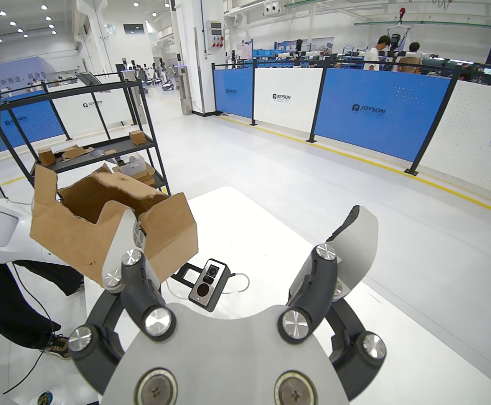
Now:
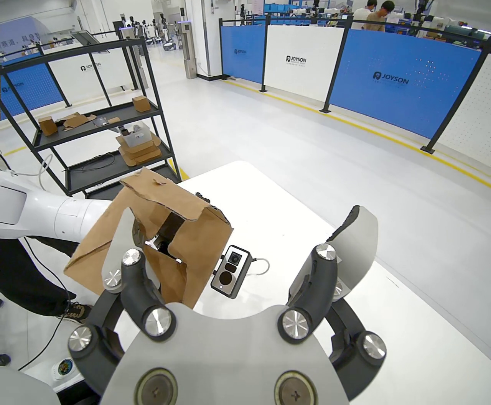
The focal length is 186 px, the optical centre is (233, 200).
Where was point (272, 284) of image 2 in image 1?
[253, 302]
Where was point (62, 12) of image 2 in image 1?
[68, 54]
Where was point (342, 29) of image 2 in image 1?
[321, 69]
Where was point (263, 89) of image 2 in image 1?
[253, 123]
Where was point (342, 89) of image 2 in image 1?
[326, 121]
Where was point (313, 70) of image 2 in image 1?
[297, 105]
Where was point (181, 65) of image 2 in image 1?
[178, 103]
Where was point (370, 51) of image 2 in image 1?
[348, 87]
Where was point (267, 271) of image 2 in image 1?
[247, 288]
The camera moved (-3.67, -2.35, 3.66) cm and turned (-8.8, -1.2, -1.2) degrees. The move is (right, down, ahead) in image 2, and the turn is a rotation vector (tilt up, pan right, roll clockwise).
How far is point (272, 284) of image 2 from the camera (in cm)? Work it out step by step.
Match in image 1: (253, 302)
Lens distortion: small
With the camera's turn undone = (253, 302) rotated by (8.8, 1.2, 1.2) degrees = (254, 268)
Shift in x = 254 - 272 = -18 px
Pixels from centre = 254 - 233 = 21 px
Depth = (focal length × move right - pixels from centre × move ahead) / shift = (186 × (-3.67) - 21 × 3.66) / (-18) = (-682.62 - 76.86) / (-18) = -759.48 / (-18) = 42.2 cm
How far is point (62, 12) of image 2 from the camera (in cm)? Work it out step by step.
Match in image 1: (68, 54)
Lens distortion: too large to triangulate
Depth by eye ≈ 329.1 cm
